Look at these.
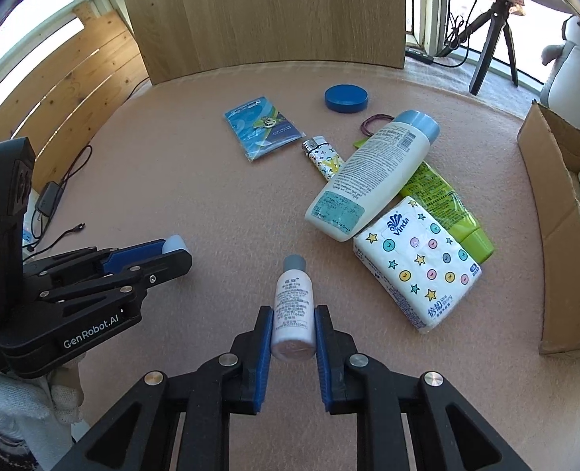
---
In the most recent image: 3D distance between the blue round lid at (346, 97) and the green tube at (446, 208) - 17 centimetres
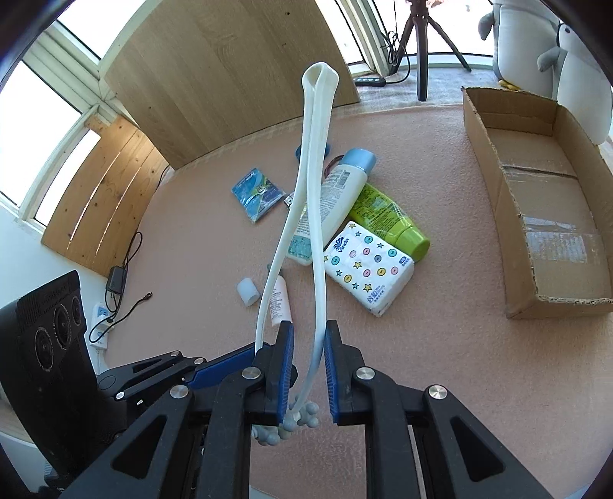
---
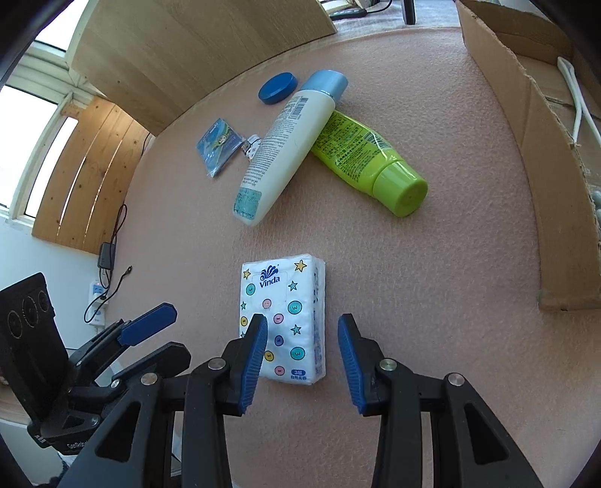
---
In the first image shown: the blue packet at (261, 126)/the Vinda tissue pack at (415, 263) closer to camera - The Vinda tissue pack
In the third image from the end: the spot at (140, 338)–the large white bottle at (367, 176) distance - 22 centimetres
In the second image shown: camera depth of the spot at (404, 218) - 20 centimetres
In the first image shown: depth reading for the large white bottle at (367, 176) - 15 centimetres
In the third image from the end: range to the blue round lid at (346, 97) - 24 centimetres
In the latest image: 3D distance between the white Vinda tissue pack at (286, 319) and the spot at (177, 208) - 24 centimetres
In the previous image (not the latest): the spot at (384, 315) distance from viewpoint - 20 centimetres
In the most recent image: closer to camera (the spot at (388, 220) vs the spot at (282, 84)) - The spot at (388, 220)
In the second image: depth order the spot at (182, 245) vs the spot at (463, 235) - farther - The spot at (182, 245)
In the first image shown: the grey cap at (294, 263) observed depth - 14 centimetres
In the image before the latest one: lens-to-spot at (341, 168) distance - 23 centimetres
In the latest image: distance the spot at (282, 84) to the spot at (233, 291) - 23 centimetres
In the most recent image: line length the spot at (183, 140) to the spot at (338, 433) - 47 centimetres
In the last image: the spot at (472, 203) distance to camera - 11 centimetres
